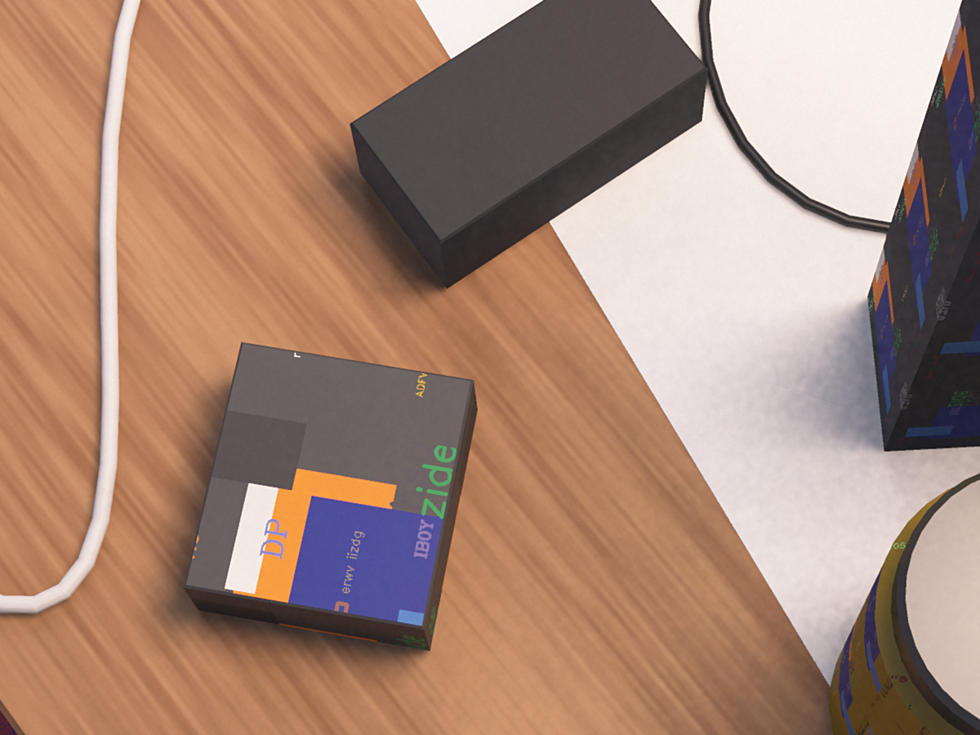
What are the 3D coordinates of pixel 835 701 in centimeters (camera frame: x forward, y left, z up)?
(67.9, -10.2, -9.8)

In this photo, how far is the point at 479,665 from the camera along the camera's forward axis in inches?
27.90

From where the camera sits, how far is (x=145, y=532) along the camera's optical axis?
0.727 meters

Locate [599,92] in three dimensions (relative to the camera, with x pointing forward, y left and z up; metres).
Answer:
(0.729, -0.034, 0.087)

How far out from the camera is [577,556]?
719 mm

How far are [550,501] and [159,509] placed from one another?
12.4 cm

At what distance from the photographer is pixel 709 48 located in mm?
772

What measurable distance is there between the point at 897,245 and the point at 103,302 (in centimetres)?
25.6

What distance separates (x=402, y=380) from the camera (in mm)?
709

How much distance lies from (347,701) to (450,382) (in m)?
0.103

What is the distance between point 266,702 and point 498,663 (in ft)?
0.237

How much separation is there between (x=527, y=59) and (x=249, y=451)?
15.3 cm

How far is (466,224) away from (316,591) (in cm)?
12.3

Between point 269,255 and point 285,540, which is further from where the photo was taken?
point 269,255

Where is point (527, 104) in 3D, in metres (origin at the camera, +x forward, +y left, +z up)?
(0.728, -0.012, 0.083)

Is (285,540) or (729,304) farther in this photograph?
(729,304)

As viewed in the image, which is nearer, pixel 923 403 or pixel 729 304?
pixel 923 403

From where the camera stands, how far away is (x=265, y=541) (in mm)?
693

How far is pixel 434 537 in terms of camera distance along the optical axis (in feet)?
2.268

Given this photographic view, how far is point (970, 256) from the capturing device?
0.574 meters

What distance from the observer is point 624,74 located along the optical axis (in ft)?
2.396
